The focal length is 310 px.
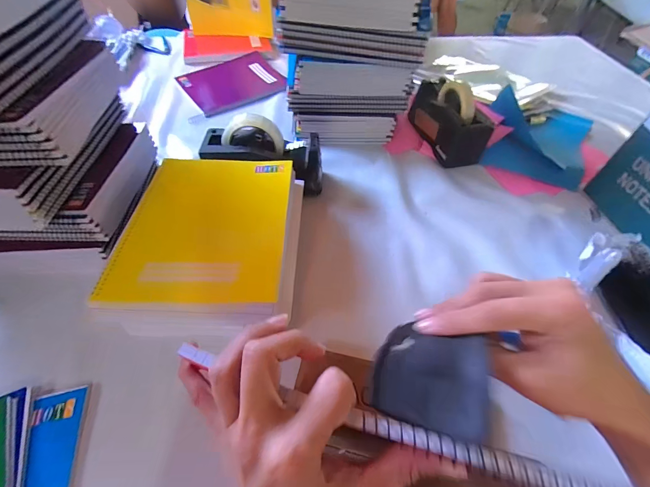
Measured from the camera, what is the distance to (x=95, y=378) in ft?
1.189

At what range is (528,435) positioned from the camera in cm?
32.5

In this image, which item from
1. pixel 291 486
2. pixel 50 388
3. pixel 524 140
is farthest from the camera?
pixel 524 140

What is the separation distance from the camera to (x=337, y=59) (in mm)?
537

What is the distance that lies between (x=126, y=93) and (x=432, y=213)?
79.3cm

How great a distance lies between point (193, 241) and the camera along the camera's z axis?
40.0cm

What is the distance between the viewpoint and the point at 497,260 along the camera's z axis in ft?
1.565

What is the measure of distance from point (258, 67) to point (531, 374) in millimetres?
905

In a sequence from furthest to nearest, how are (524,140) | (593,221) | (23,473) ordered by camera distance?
1. (524,140)
2. (593,221)
3. (23,473)

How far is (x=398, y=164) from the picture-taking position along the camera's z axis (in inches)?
24.29

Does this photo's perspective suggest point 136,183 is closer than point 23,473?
No

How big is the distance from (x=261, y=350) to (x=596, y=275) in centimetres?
45.7

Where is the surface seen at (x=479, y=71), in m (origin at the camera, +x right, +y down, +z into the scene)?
(0.422, -0.470, 0.846)

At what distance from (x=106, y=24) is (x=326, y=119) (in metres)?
0.769

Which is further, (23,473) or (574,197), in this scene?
(574,197)

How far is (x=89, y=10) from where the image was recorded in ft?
4.650

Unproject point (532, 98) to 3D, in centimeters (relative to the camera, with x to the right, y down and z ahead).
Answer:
(49.1, -34.4, 73.2)

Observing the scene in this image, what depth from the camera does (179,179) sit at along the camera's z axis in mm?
431

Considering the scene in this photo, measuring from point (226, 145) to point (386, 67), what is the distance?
1.012 feet

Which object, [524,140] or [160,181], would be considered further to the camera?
[524,140]

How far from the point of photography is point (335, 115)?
0.643m

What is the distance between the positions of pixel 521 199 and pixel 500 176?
0.214ft

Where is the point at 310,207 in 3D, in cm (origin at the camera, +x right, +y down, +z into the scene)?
(-2.5, -6.3, 54.3)
